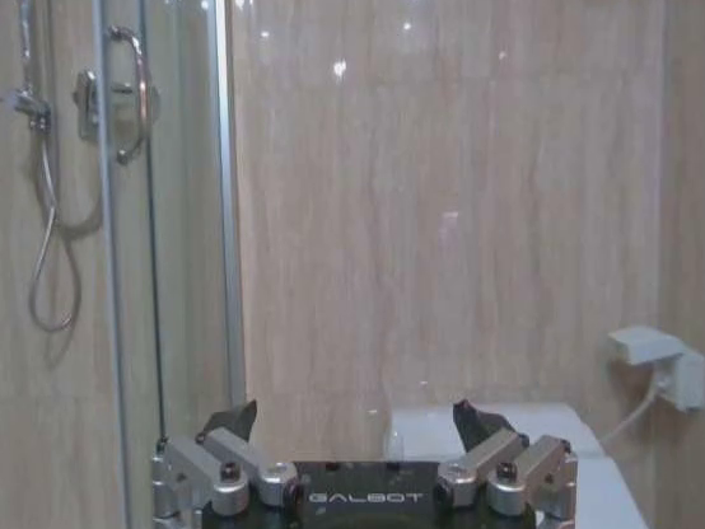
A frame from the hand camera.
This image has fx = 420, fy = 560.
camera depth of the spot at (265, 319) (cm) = 106
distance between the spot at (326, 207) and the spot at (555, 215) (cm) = 56
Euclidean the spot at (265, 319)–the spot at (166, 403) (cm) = 36
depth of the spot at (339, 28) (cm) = 103
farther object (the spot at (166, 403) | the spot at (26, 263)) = spot at (26, 263)
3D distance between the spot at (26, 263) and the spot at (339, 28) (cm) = 93
